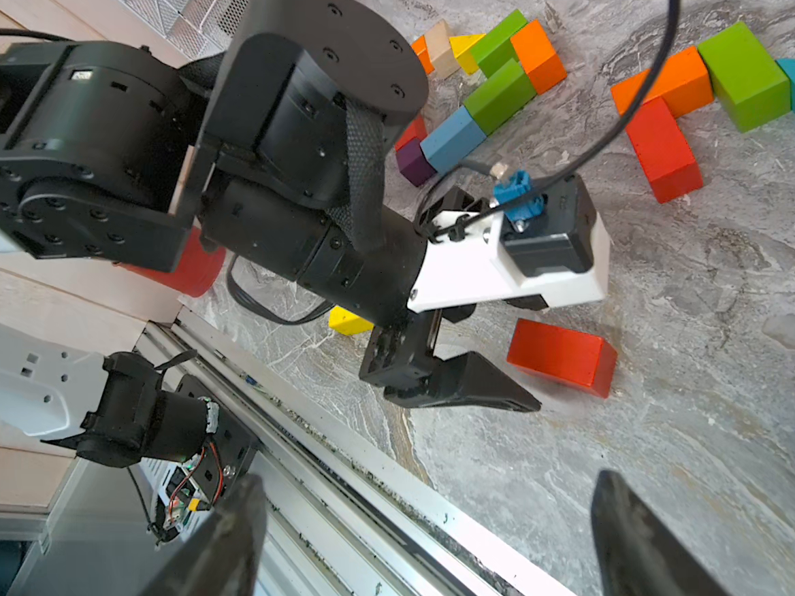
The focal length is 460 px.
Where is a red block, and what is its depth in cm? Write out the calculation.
Pixel: (574, 357)
Endpoints: (512, 338), (613, 371)
Span in pixels = √((613 - 512)² + (371 - 338)²) = 106 px
True span ≈ 6.5 cm
Distance = focal length · true span / span in pixels = 460 · 6.5 / 106 = 28.2 cm
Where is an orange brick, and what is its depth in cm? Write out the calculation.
Pixel: (533, 45)
Endpoints: (522, 28), (553, 86)
Span in pixels = √((553 - 522)² + (86 - 28)²) = 66 px
True span ≈ 6.4 cm
Distance = focal length · true span / span in pixels = 460 · 6.4 / 66 = 44.6 cm
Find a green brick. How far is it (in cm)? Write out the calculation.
Pixel: (751, 82)
Endpoints: (721, 32), (771, 120)
Span in pixels = √((771 - 721)² + (120 - 32)²) = 101 px
True span ≈ 6.5 cm
Distance = focal length · true span / span in pixels = 460 · 6.5 / 101 = 29.6 cm
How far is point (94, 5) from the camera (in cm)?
64.0
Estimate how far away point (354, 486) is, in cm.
37.5
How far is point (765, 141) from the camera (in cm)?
29.6
